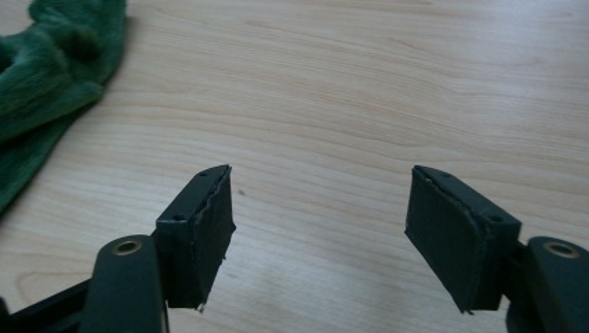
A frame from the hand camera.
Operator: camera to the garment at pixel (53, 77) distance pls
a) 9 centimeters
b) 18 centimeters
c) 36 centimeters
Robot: b) 18 centimeters
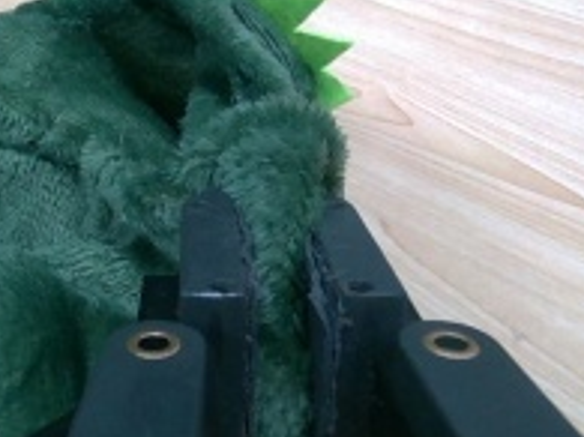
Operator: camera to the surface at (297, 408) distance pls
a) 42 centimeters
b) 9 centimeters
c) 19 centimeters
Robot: b) 9 centimeters
